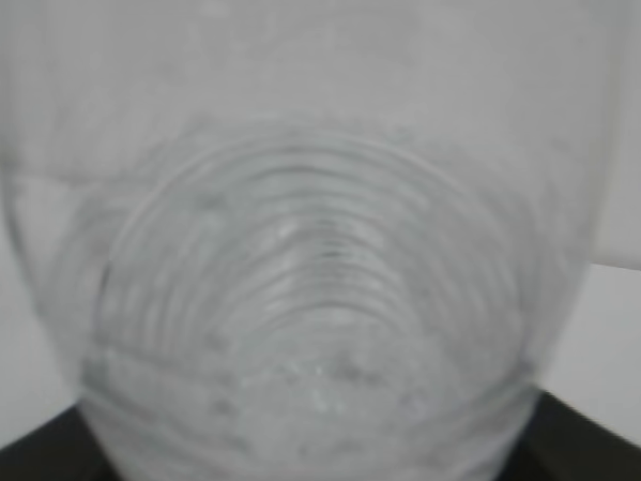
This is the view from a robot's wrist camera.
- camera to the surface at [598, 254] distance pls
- 46.0 centimetres.
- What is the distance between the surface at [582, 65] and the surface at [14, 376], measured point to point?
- 43.4 centimetres.
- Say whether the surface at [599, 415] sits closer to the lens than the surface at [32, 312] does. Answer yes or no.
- Yes.
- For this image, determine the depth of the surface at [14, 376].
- 33.5 centimetres.
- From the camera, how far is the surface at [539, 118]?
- 39.3 centimetres.
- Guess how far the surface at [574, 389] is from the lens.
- 34.1 centimetres.
